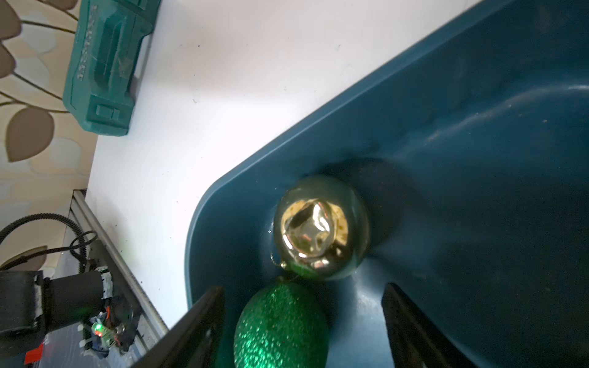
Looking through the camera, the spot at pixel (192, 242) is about 12.8 centimeters away.
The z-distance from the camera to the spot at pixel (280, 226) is 12.4 centimeters.
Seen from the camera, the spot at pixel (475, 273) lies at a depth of 10.8 centimeters.
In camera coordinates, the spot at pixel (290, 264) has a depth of 12.2 centimeters.
